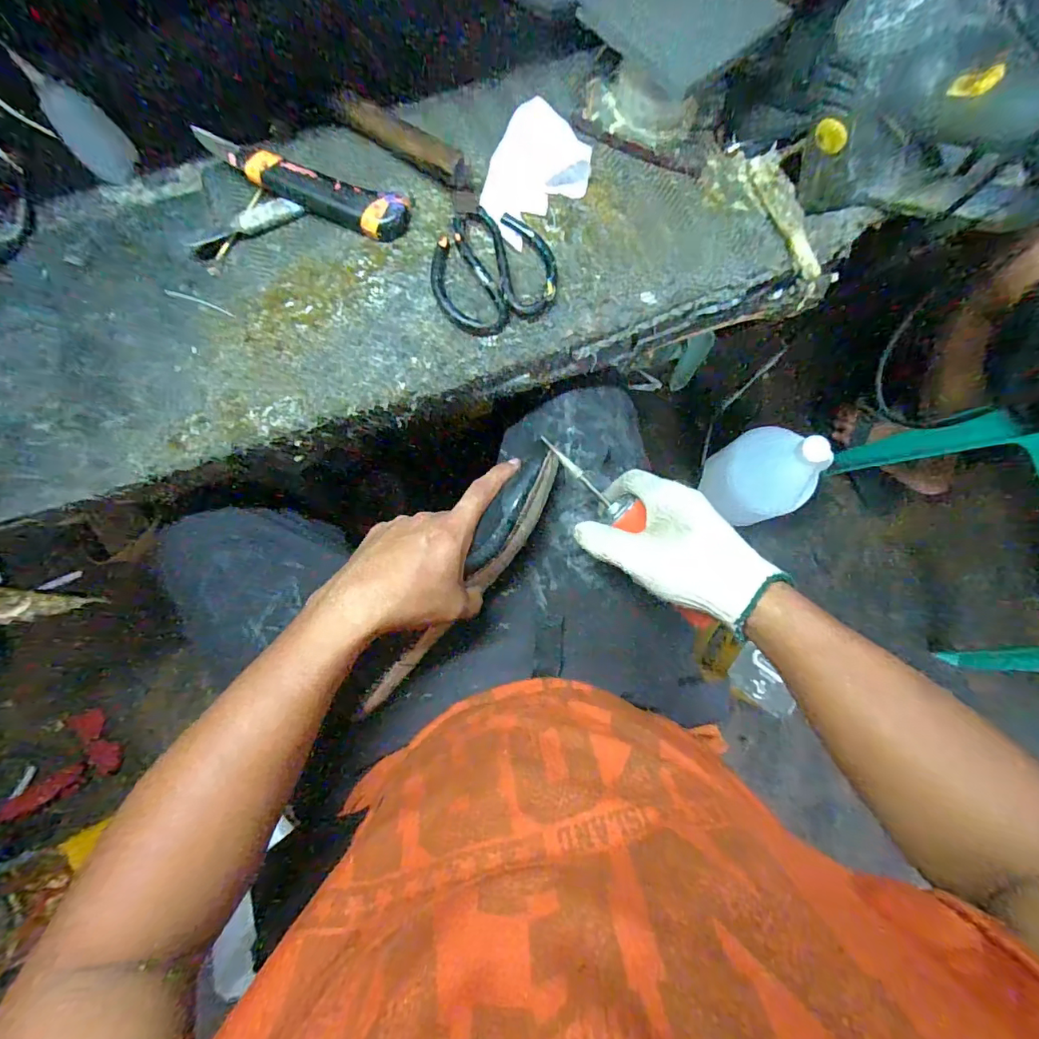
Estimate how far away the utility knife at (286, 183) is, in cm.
41.2
